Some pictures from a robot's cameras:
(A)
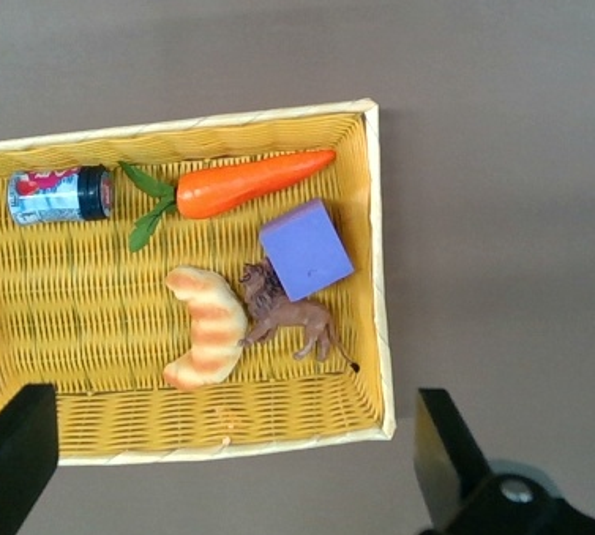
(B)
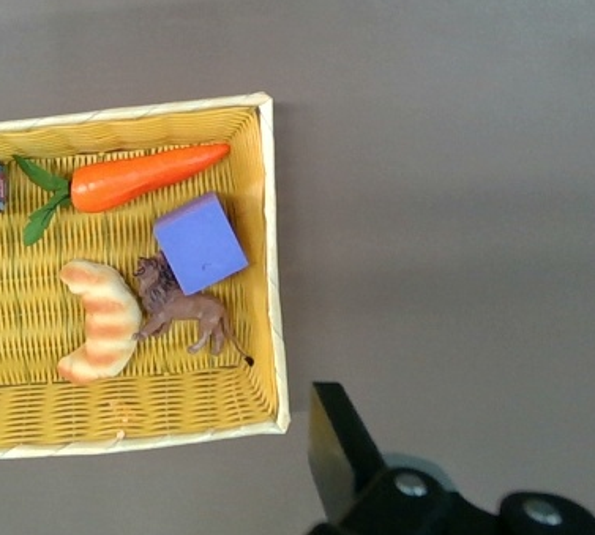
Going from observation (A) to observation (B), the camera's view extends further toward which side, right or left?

right

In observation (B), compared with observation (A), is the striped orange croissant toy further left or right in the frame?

left

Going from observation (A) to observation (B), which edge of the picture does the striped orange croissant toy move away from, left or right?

right

